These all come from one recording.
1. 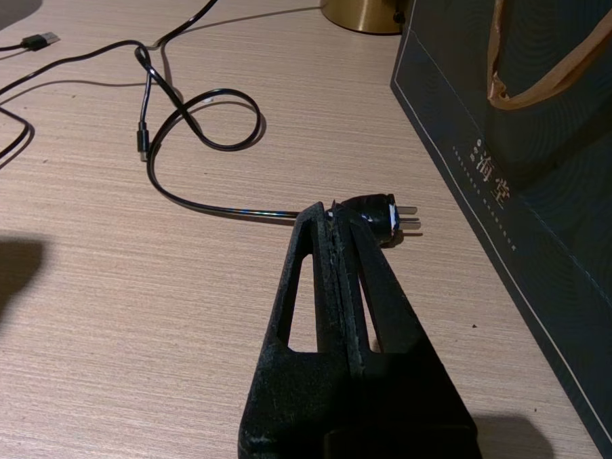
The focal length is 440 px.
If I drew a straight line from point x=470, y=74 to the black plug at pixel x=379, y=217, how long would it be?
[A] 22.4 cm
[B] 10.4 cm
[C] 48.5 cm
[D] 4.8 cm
[B]

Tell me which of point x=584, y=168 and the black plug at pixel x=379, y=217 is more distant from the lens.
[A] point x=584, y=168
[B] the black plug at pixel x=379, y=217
[B]

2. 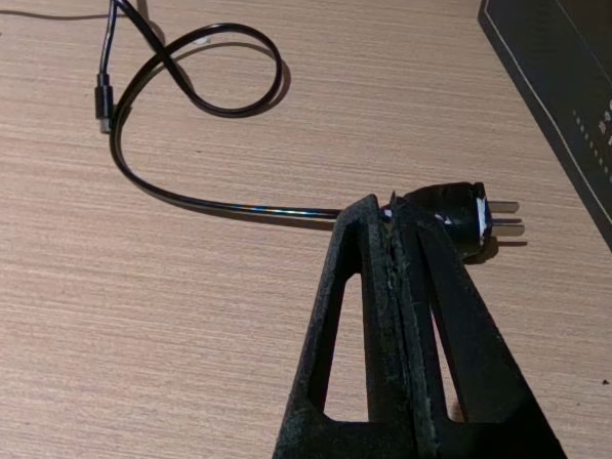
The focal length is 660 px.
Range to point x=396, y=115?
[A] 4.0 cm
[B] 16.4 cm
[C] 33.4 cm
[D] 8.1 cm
[C]

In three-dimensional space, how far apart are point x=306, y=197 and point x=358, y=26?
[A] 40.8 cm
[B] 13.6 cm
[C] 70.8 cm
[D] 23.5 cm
[B]

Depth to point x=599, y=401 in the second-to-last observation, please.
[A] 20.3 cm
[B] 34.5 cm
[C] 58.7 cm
[A]

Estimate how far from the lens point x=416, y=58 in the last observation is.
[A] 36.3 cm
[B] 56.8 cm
[A]

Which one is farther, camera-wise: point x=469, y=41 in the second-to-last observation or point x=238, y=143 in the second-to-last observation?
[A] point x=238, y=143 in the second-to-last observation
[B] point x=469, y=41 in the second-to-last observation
[A]

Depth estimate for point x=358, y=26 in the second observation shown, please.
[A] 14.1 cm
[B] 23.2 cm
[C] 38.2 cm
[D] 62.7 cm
[C]

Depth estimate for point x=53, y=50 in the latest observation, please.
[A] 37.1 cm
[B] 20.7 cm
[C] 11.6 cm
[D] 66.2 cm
[A]

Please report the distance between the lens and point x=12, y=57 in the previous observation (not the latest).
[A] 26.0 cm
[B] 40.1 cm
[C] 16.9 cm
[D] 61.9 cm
[B]

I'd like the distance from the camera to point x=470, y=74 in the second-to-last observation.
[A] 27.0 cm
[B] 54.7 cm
[A]

